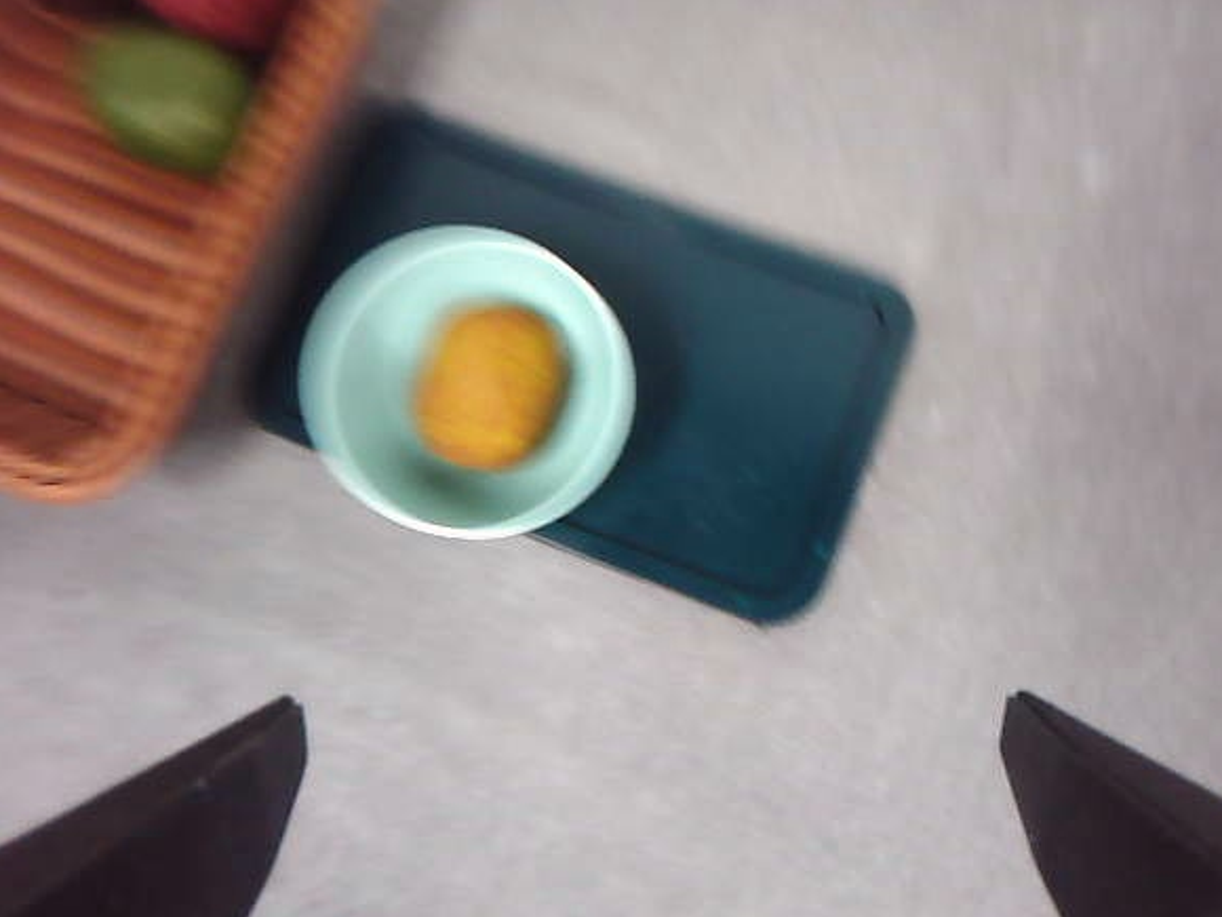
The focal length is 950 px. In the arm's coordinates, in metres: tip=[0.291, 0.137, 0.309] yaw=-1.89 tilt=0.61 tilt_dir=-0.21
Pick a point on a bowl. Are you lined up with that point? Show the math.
Bowl: at (365, 397)
Going straight down, the gripper lands at: (700, 722)
Error right in the image ≈ -0.133 m
Error up in the image ≈ 0.127 m
Image right, in the arm's axes = (cos(yaw), sin(yaw)) = (cos(-1.89), sin(-1.89)) = (-0.314, -0.949)
Image up, in the arm's axes = (-sin(yaw), cos(yaw)) = (0.949, -0.314)
Move = error right × image right + error up × image up = -0.133 × (-0.314, -0.949) + 0.127 × (0.949, -0.314) = (0.162, 0.086) m
New position = tip + move = (0.291, 0.137) + (0.162, 0.086) = (0.453, 0.223) m
Distance to move = √(0.162² + 0.086²) = 0.183 m
Lined up (within 0.02 m)? 0.183 ≥ 0.02, so no
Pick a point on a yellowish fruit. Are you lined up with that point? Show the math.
Yellowish fruit: at (169, 102)
Going straight down, the gripper lands at: (700, 722)
Error right in the image ≈ -0.211 m
Error up in the image ≈ 0.241 m
Image right, in the arm's axes = (cos(yaw), sin(yaw)) = (cos(-1.89), sin(-1.89)) = (-0.314, -0.949)
Image up, in the arm's axes = (-sin(yaw), cos(yaw)) = (0.949, -0.314)
Move = error right × image right + error up × image up = -0.211 × (-0.314, -0.949) + 0.241 × (0.949, -0.314) = (0.295, 0.125) m
New position = tip + move = (0.291, 0.137) + (0.295, 0.125) = (0.586, 0.262) m
Distance to move = √(0.295² + 0.125²) = 0.320 m
Lined up (within 0.02 m)? 0.320 ≥ 0.02, so no
